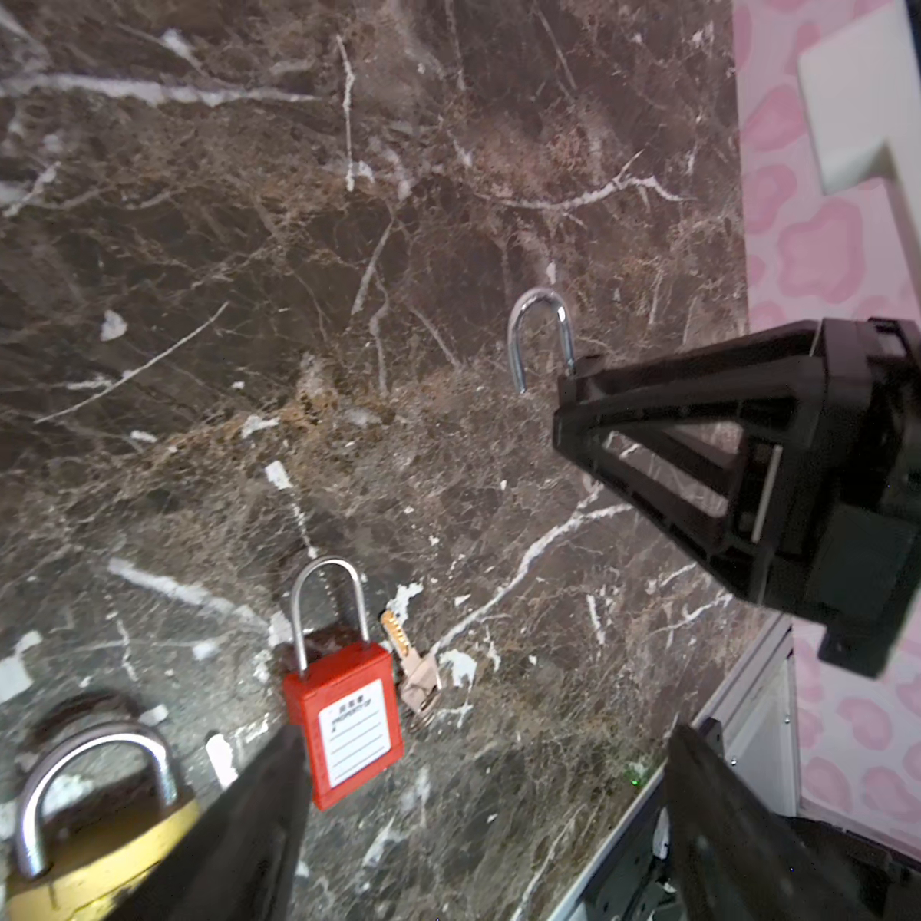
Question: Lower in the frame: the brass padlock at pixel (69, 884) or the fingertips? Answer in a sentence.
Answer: The brass padlock at pixel (69, 884) is lower in the frame.

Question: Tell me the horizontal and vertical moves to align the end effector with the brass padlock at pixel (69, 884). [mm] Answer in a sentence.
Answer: Depth aside, aligning with the brass padlock at pixel (69, 884) needs a move of 115 mm left and 78 mm down.

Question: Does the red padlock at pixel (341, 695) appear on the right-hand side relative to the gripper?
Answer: nope

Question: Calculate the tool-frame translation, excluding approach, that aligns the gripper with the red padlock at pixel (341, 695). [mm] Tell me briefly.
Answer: Move 52 mm left and 76 mm down.

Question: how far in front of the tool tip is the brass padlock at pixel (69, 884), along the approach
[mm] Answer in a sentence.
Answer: Ignoring sideways offset, the brass padlock at pixel (69, 884) is ahead of the fingertips along the gripper's pointing direction by 20 mm.

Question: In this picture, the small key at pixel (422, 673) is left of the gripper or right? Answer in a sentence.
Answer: Horizontally, the small key at pixel (422, 673) is offset from the gripper to the left.

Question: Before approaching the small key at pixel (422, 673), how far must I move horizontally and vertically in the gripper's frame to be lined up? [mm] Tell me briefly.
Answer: Move the gripper 26 mm left and 107 mm down.

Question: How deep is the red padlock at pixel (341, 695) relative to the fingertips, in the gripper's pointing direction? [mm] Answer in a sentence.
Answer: The forward distance from the fingertips along the approach axis to the red padlock at pixel (341, 695) is 78 mm.

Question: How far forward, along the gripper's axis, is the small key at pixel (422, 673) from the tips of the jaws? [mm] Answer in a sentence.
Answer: The small key at pixel (422, 673) lies ahead of the gripper tips, along the gripper axis, by 115 mm.

